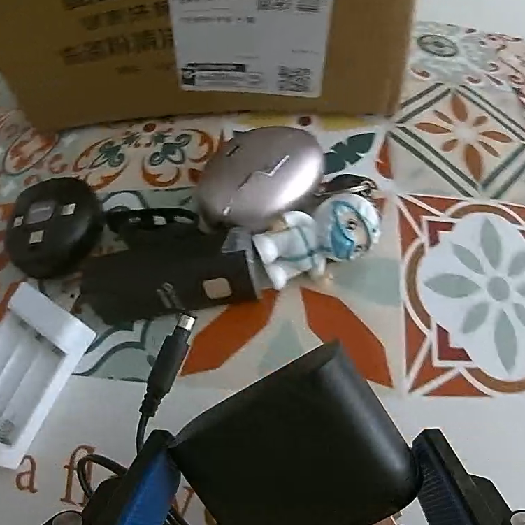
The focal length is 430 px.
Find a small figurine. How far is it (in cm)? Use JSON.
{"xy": [341, 230], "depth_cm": 16.3}
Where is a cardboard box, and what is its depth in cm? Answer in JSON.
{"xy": [42, 3], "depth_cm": 14.1}
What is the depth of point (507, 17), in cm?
27.9
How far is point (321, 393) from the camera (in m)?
0.096
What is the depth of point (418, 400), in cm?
16.1
